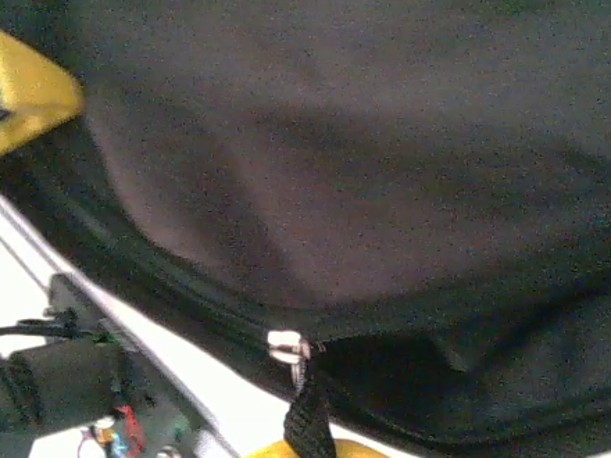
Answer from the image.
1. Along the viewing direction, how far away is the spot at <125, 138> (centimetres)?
20.9
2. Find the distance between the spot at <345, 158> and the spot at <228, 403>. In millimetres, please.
194
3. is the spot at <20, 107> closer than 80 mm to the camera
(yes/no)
no
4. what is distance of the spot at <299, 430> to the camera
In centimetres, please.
8.2
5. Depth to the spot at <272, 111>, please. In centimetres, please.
18.7
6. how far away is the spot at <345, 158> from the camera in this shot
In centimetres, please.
17.7
